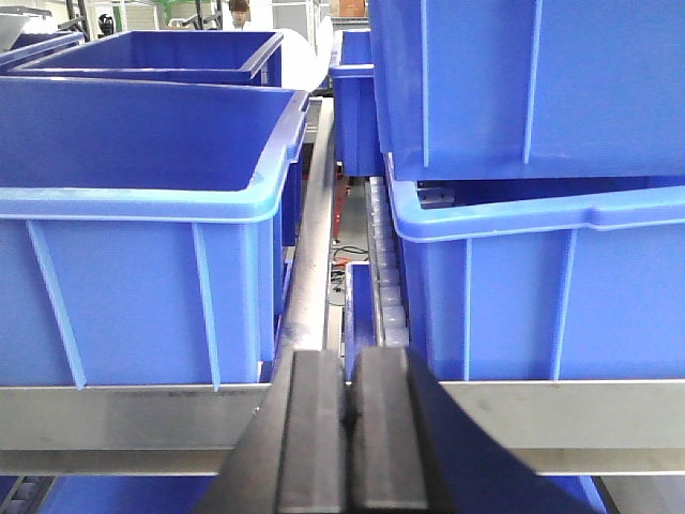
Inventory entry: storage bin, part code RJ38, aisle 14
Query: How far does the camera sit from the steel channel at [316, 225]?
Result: 616 mm
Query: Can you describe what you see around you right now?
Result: I see large blue plastic bins on a metal frame, on both the left and the right, with a narrow gap between them. Metal rails and a row of rollers run through the gap, and dark gripper fingers reach in from the bottom. More blue bins and part of a person are visible in the background.
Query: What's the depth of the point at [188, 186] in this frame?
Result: 645 mm
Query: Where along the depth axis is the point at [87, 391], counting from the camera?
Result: 386 mm
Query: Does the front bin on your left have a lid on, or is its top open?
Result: Its top is open.
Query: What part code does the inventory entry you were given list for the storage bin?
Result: RJ38
